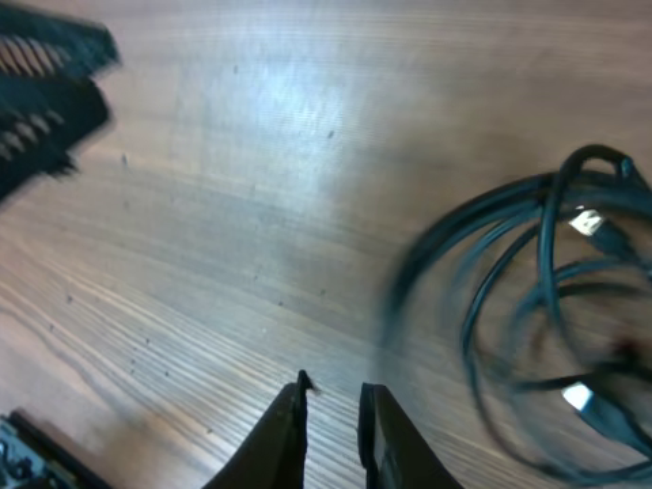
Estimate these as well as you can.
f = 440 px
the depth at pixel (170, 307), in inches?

17 inches

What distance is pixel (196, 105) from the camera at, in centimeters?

39 centimeters

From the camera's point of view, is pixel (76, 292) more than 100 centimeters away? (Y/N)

N

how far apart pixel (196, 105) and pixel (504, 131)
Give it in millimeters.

263 millimeters

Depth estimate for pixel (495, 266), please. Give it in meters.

0.28 meters

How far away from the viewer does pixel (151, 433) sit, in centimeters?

45 centimeters

